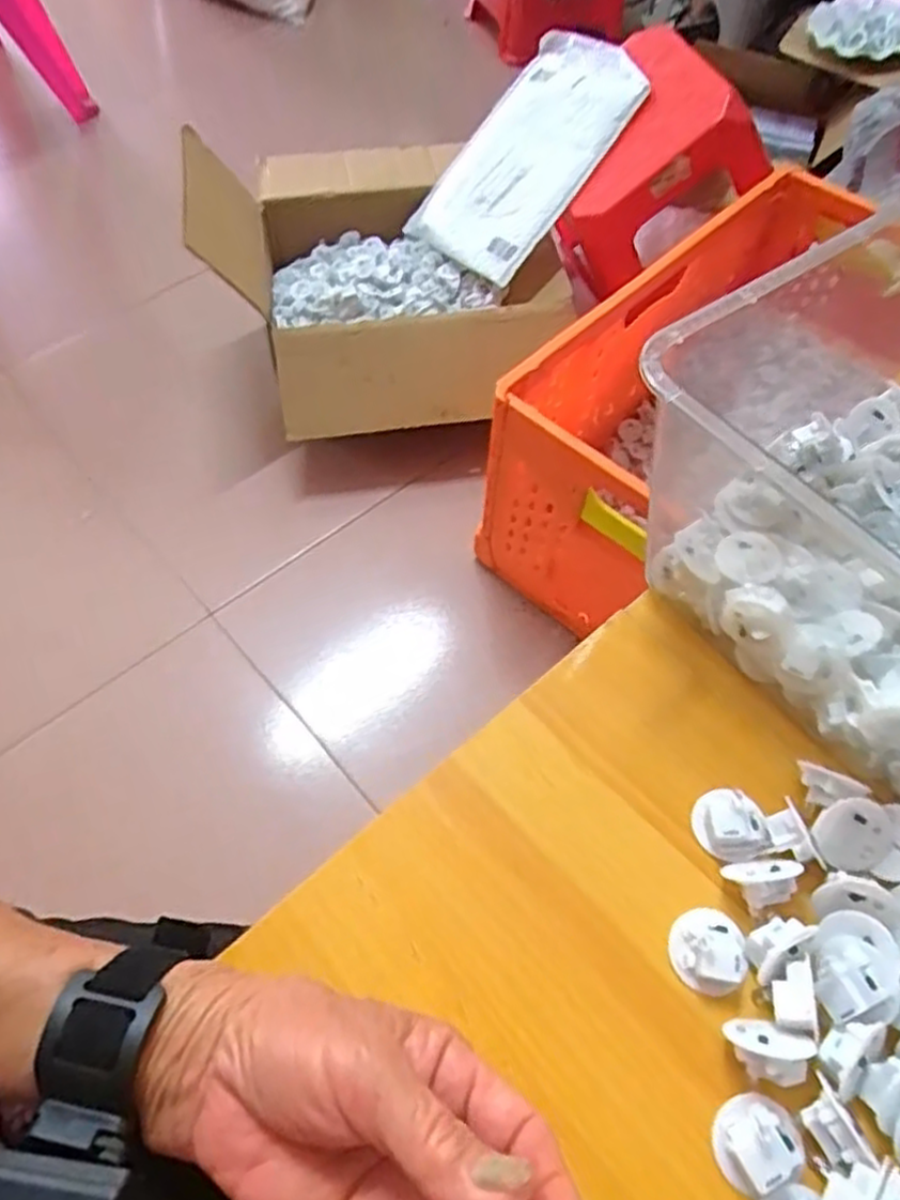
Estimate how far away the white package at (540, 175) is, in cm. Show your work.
Opposite edges: (614, 45), (455, 262)
Actual size ≈ 38.7 cm
Apparent size = √((614 − 455)² + (262 − 45)²) = 269 px
Focal length ≈ 780 px
Distance from the camera = focal length × actual size ÷ apparent size = 780 × 38.7 ÷ 269 = 112.2 cm
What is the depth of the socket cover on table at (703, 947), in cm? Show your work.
Opposite edges: (708, 908), (708, 996)
Actual size ≈ 3.7 cm
Apparent size = 996 − 908 = 88 px
Distance from the camera = focal length × actual size ÷ apparent size = 780 × 3.7 ÷ 88 = 32.8 cm
